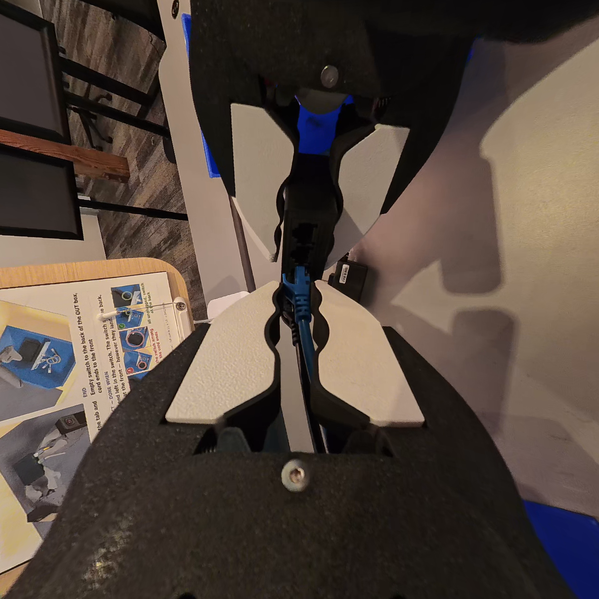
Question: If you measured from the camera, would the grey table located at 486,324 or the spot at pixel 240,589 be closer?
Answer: the spot at pixel 240,589

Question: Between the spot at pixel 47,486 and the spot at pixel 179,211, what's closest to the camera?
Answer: the spot at pixel 47,486

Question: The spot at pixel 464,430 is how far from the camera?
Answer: about 0.062 meters

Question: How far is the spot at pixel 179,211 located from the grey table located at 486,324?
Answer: about 2.190 meters

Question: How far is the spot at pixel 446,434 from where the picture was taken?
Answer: about 0.061 meters

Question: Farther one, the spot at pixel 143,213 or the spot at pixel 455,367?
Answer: the spot at pixel 143,213

